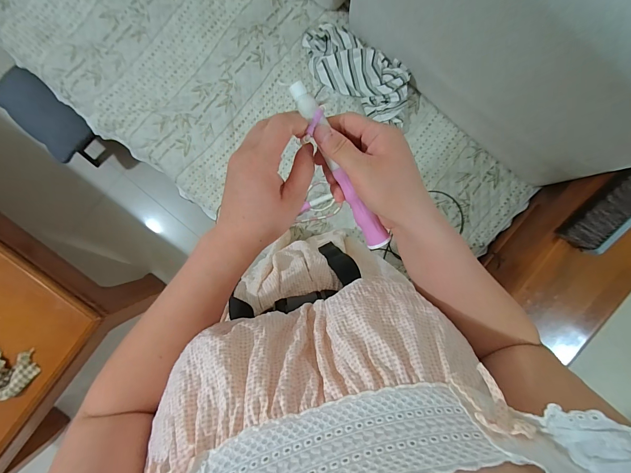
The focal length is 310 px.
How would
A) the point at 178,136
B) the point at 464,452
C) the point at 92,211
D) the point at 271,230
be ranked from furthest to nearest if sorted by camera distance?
the point at 92,211, the point at 178,136, the point at 271,230, the point at 464,452

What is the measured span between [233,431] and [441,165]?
3.061 ft

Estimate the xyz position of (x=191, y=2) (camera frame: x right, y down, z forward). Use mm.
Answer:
(-370, -699, 919)

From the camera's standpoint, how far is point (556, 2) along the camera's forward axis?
52.1 cm

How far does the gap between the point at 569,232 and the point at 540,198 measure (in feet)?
1.045

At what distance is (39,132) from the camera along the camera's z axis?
1.053m

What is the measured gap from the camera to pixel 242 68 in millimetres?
895

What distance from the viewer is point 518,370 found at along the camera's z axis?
0.258m

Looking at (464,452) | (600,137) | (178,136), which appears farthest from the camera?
(178,136)

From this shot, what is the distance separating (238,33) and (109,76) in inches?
15.74

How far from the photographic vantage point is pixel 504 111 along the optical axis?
799mm

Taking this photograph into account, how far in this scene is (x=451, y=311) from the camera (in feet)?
0.956

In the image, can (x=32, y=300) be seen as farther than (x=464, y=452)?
Yes

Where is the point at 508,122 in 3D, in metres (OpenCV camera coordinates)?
(0.511, -0.303, 0.818)

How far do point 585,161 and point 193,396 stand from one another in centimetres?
93.2

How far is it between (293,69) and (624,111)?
0.777m

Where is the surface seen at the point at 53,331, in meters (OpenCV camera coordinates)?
(-0.694, 0.252, 0.819)

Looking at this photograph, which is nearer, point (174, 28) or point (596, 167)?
point (596, 167)

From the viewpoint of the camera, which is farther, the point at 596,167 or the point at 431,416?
the point at 596,167

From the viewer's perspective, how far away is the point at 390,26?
0.808 metres

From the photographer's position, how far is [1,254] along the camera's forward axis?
0.805m

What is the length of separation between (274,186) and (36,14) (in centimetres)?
116.4

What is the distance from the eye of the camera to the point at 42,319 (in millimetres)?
820
